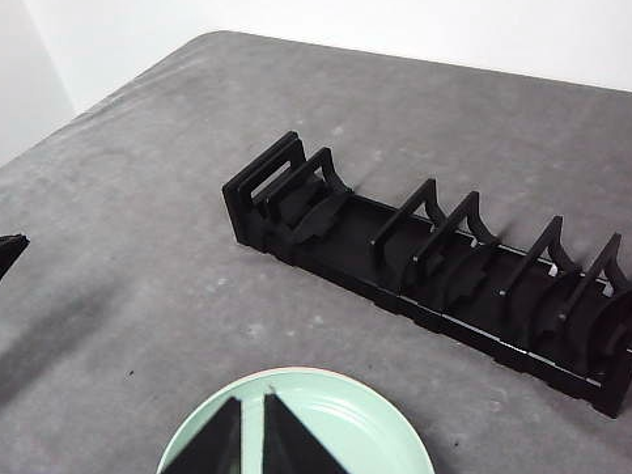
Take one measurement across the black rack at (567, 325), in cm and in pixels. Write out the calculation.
True span: about 12.6 cm
Opposite edges: (412, 318), (471, 193)
Apparent span = sqrt((471 - 412)^2 + (318 - 193)^2) = 138 px
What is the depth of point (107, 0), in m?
1.298
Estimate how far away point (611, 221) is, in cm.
57.9
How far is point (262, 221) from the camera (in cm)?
63.0
